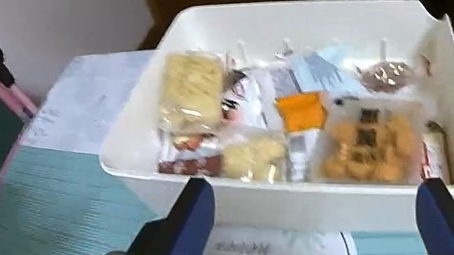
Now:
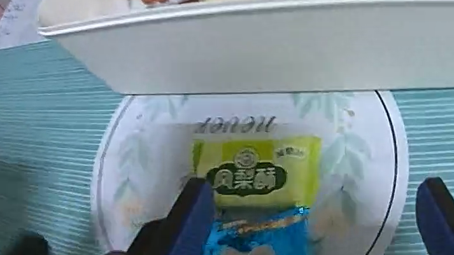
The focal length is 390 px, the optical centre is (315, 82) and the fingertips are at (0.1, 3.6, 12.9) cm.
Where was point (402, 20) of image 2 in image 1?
[358, 202]
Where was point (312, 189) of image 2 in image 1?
out of view
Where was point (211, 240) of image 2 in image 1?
out of view
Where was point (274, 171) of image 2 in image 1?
out of view
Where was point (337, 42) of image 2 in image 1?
[315, 209]
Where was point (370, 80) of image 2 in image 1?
[336, 227]
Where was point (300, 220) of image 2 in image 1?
out of view
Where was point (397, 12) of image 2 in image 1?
[355, 198]
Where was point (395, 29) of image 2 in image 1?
[351, 204]
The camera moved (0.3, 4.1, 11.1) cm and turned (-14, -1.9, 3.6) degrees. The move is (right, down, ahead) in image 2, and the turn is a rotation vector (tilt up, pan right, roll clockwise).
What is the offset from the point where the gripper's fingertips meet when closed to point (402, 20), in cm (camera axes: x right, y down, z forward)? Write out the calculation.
In image 1: (358, 202)
Lens distortion: too large to triangulate
Depth by eye ~ 16.5 cm
Right of the camera = (x - centre x) * depth / focal length = (402 - 315) * 16.5 / 390 = 3.7 cm
Down from the camera = (y - centre y) * depth / focal length = (20 - 82) * 16.5 / 390 = -2.6 cm
Offset = (right, down, depth) - fingertips = (3.7, -2.6, 16.5) - (0.1, 3.6, 12.9) = (3.6, -6.2, 3.6) cm
Would closing now pinch that exact spot? no
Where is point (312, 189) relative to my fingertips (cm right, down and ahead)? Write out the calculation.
In image 1: out of view, so can't triangulate
Depth by eye ~ 19.4 cm
Right of the camera ~ -0.1 cm
Down from the camera ~ 5.5 cm
Offset = (right, down, depth) - fingertips = (-0.1, 5.5, 19.4) - (0.1, 3.6, 12.9) = (-0.2, 1.9, 6.5) cm
Would closing now pinch that exact spot? no
